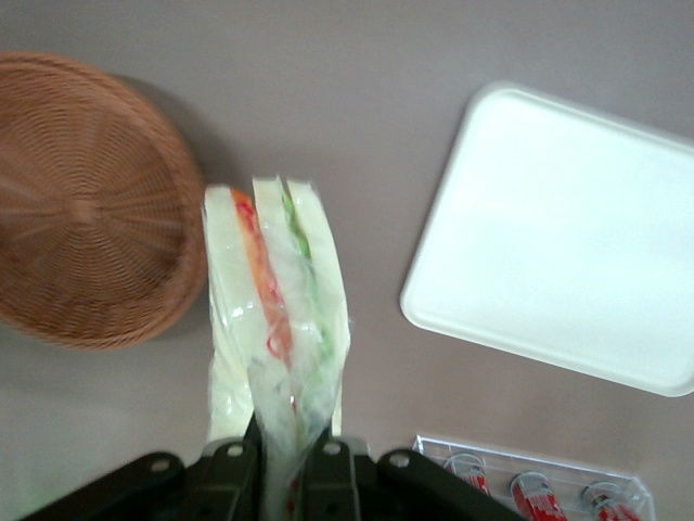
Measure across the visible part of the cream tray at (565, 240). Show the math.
True size ≈ 28.0 cm
Edges: (542, 361), (610, 116)
Size in the image = √((610 − 542)² + (361 − 116)²) = 254 px
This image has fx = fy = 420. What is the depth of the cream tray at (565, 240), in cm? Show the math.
Depth = focal length × true size ÷ size in the image = 420 × 28.0 ÷ 254 = 46.3 cm
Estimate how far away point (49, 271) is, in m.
0.465
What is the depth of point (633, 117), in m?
0.419
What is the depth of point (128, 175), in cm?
43.2
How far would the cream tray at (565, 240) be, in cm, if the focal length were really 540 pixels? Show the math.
Depth = focal length × true size ÷ size in the image = 540 × 28.0 ÷ 254 = 59.5 cm
